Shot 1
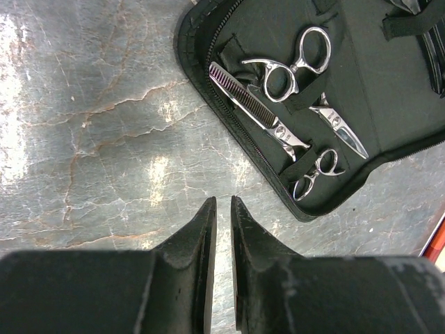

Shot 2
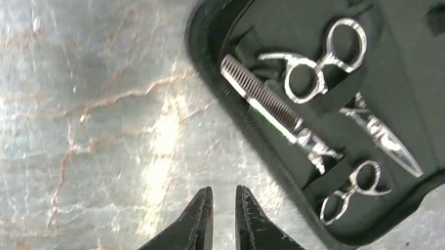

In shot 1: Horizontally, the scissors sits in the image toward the right.
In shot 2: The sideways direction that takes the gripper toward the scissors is right.
